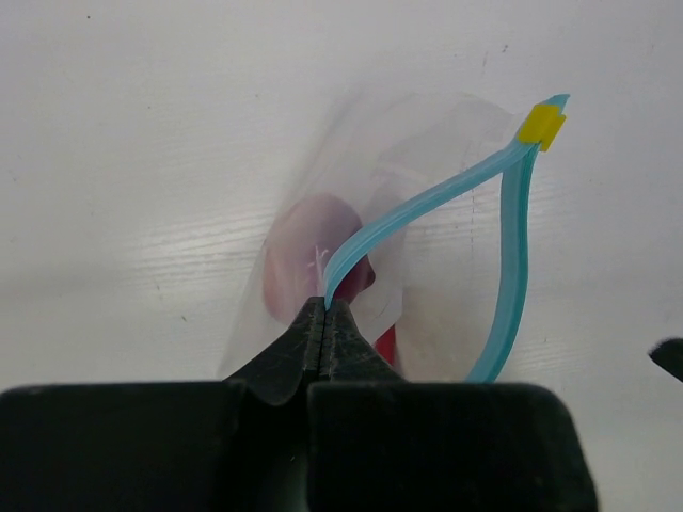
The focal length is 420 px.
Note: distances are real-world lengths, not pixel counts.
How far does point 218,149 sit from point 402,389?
29.2cm

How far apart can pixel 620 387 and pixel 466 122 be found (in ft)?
0.749

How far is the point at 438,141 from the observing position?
295 millimetres

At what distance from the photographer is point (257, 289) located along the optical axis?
0.301 meters

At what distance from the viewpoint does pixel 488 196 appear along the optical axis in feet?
0.981

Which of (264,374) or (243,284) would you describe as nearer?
(264,374)

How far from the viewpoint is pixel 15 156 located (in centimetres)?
29.2

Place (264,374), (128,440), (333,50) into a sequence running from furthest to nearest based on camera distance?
(333,50), (264,374), (128,440)

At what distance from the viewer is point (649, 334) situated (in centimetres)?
30.7

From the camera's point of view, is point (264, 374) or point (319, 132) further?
point (319, 132)

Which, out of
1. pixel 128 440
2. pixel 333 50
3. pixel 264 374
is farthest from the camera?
pixel 333 50

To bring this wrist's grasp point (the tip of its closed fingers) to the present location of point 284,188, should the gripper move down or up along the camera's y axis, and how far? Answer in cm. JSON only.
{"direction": "up", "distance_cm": 6.9}

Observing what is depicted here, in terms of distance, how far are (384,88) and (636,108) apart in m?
0.183

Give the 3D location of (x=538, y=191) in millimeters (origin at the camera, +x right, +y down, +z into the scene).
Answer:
(140, -51, 299)

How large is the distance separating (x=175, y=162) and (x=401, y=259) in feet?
0.574

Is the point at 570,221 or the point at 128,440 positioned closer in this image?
the point at 128,440

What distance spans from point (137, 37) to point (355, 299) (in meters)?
0.240

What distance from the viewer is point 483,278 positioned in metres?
0.303

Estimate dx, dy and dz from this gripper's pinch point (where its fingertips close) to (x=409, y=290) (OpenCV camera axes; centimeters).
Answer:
(5.2, 0.4, 15.2)

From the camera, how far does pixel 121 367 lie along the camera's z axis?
302 mm

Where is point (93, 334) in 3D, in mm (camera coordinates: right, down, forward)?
(-182, 53, 300)

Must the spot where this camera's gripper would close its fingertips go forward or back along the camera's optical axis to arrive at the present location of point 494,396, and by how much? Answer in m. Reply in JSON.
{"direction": "back", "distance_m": 0.116}

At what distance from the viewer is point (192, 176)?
0.296m

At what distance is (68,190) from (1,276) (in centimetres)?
7.9

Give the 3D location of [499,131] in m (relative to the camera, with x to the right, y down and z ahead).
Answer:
(0.111, -0.093, 0.296)

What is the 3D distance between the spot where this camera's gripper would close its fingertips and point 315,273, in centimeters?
14.8

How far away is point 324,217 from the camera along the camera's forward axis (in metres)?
0.295
